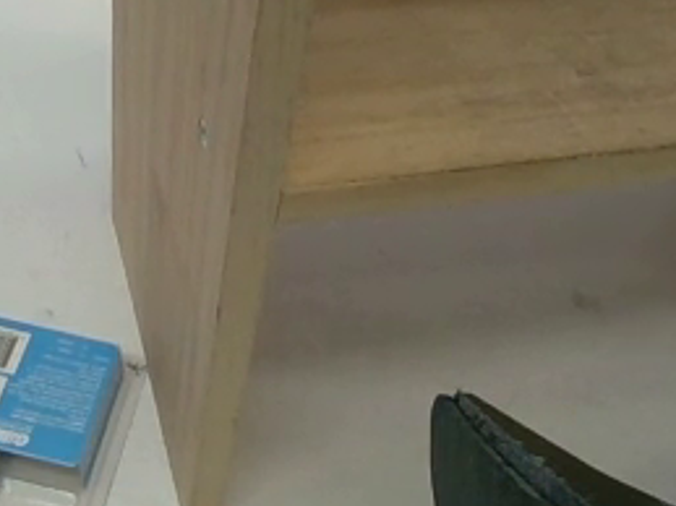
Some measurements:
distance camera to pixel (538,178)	327 millimeters
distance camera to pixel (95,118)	614 millimeters
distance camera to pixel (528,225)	617 millimeters
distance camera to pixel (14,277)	524 millimeters
